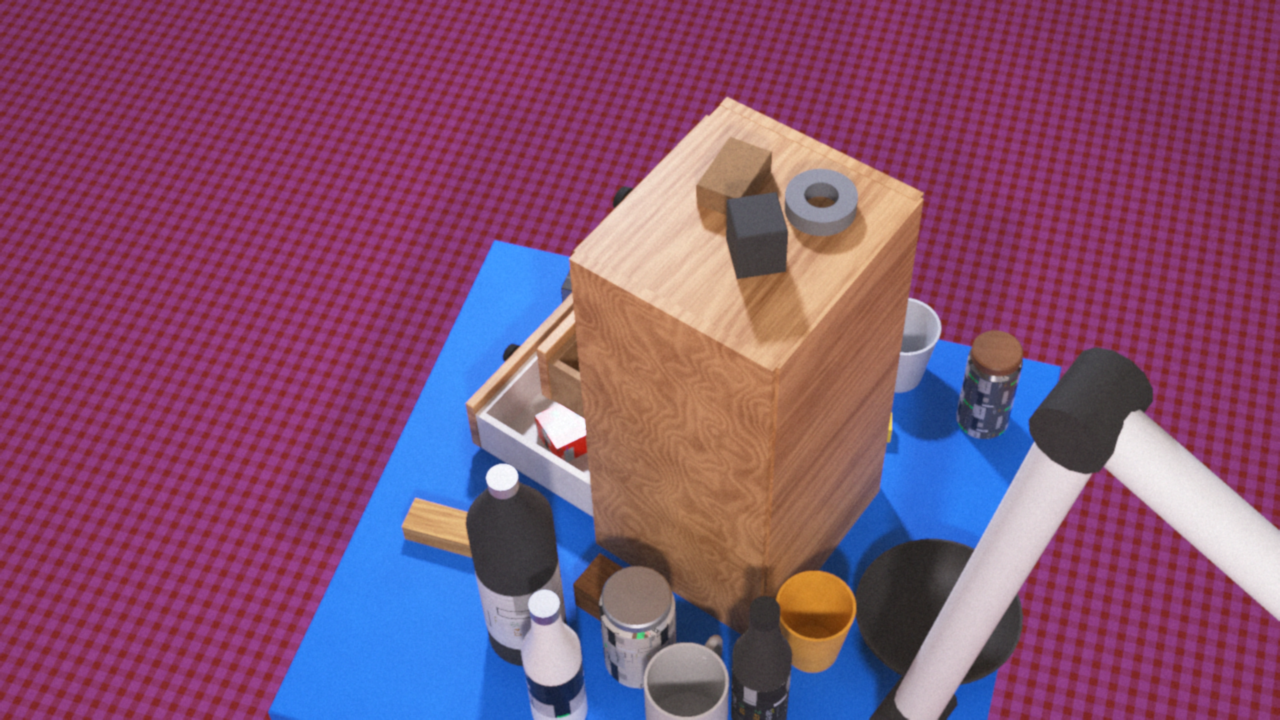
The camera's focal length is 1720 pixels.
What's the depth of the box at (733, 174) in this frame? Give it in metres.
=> 1.60 m
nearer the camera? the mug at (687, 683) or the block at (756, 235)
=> the block
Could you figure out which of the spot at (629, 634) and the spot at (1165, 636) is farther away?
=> the spot at (1165, 636)
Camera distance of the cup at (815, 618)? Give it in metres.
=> 1.89 m
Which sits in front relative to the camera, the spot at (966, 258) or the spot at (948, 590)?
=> the spot at (948, 590)
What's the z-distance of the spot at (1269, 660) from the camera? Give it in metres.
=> 2.78 m
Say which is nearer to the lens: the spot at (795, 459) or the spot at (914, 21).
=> the spot at (795, 459)
